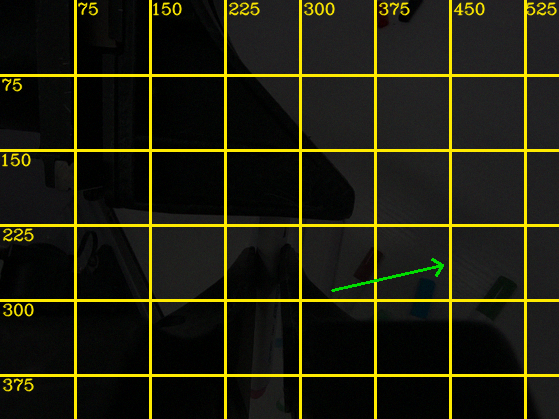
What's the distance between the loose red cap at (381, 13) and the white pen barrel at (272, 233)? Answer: roughly 35.1 cm
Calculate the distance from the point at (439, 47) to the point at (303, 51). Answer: roughly 16.7 cm
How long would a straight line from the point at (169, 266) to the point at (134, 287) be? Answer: roughly 5.8 cm
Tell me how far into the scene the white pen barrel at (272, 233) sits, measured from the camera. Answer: roughly 13.7 cm
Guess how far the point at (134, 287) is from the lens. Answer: roughly 44.2 cm
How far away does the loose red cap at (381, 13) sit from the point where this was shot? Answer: roughly 37.8 cm
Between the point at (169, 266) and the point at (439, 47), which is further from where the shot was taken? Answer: the point at (169, 266)
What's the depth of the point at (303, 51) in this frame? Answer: roughly 43.4 cm
